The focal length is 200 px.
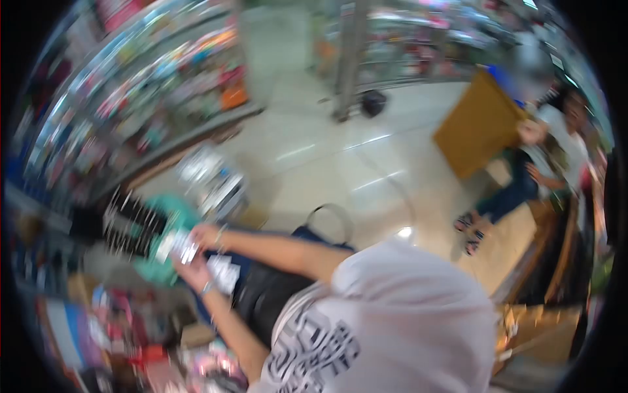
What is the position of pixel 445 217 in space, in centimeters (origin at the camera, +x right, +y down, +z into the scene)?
(79.1, 10.9, 101.5)

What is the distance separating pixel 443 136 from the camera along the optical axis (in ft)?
3.083

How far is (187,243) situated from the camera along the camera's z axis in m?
0.448

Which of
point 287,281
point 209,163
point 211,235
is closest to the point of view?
point 287,281

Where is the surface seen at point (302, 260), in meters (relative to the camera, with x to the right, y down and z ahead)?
(-0.019, 0.111, 0.354)

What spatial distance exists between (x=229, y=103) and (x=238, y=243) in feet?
3.740

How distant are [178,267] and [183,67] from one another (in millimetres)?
1104

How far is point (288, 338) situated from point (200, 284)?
27.1 centimetres

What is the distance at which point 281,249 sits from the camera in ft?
1.241

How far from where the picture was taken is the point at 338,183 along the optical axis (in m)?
1.212

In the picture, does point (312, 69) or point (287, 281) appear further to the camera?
point (312, 69)

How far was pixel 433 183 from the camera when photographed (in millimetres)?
1081

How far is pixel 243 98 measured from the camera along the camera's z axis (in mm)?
1251

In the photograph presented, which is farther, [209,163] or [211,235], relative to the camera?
[209,163]

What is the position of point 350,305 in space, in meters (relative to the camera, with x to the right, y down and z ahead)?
(0.040, 0.115, 0.195)

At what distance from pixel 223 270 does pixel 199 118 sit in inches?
44.27

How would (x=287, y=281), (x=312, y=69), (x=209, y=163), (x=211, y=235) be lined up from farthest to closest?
(x=312, y=69)
(x=209, y=163)
(x=211, y=235)
(x=287, y=281)

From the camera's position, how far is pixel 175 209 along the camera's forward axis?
0.572 meters

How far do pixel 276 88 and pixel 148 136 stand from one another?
1.074 m

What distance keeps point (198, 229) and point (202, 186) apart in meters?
0.280

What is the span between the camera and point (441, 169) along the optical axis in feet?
3.436

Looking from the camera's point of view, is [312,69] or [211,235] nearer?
[211,235]

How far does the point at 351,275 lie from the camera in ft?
0.706
